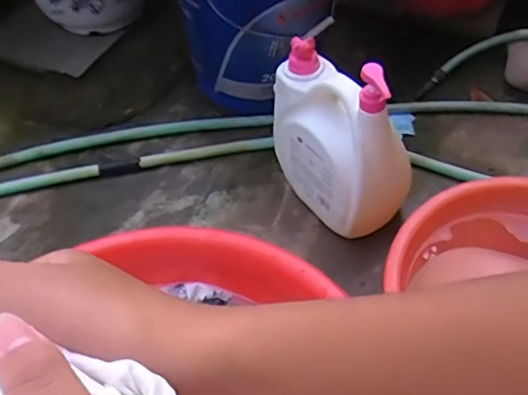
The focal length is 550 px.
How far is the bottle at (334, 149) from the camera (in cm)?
84.8
